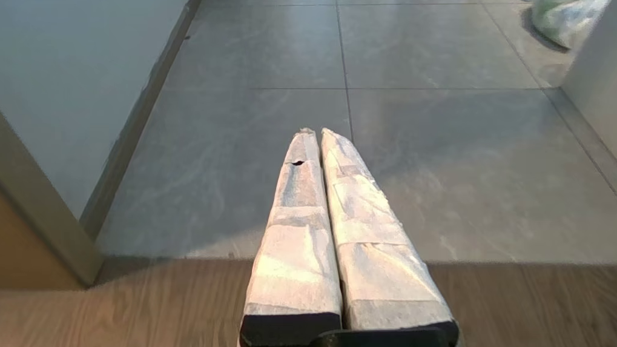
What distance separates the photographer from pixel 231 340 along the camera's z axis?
27.97 inches

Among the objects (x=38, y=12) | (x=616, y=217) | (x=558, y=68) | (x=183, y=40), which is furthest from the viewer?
(x=183, y=40)

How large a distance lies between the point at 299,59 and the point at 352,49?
20.2 centimetres

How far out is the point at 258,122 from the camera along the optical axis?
1155 mm

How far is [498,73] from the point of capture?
134.1 centimetres

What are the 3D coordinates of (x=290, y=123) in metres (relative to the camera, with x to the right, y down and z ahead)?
(-0.057, -0.146, 1.149)

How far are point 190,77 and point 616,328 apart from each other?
1269 mm

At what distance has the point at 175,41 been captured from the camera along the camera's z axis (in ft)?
4.578

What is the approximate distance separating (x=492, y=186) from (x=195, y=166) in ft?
2.475

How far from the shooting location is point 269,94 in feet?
4.102

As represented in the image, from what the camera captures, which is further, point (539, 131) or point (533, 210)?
point (539, 131)

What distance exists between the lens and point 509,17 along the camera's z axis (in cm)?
162.0

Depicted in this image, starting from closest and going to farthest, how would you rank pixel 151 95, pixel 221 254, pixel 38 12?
pixel 38 12 → pixel 221 254 → pixel 151 95

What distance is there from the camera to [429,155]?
3.515ft

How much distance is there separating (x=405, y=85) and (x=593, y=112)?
51.5 centimetres

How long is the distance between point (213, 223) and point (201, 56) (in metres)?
0.760

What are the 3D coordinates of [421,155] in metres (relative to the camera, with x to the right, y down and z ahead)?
(0.298, -0.048, 1.071)

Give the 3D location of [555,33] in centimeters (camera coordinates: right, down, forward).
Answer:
(87.8, -50.1, 144.7)

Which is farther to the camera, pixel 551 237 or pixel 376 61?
pixel 376 61

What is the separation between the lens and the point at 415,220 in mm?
924

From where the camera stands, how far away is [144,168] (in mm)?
1021

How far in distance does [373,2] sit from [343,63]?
1.737ft
